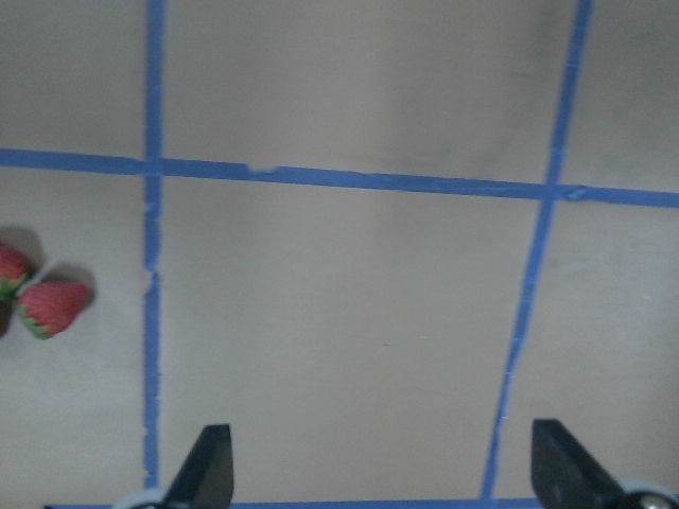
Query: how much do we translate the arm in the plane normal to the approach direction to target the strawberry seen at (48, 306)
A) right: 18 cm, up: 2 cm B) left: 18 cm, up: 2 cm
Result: B) left: 18 cm, up: 2 cm
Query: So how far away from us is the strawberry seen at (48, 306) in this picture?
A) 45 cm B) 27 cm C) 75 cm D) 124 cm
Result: B) 27 cm
